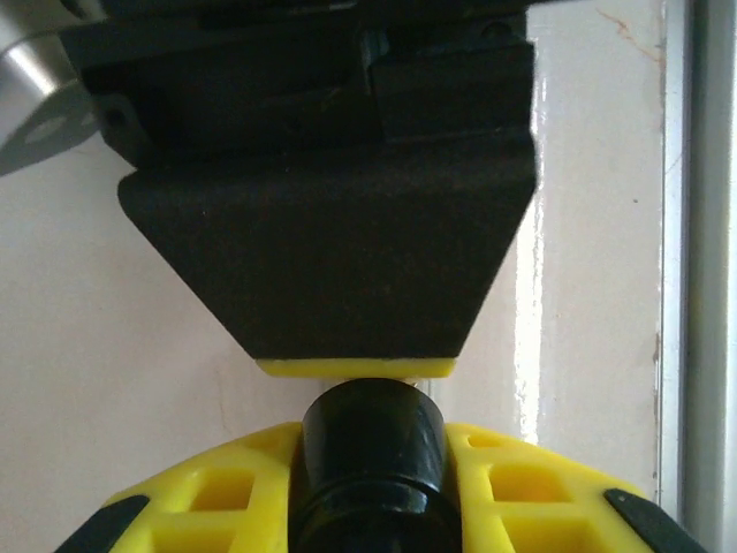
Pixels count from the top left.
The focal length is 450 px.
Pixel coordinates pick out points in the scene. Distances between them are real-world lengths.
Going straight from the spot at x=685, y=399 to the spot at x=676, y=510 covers 4 cm.
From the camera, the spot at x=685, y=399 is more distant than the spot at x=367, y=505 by 9 cm.
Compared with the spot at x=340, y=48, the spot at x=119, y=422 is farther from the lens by 10 cm.
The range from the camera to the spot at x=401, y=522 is 6 cm.
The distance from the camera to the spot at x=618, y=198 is 15 cm.
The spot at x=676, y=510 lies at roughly 16 cm from the camera.
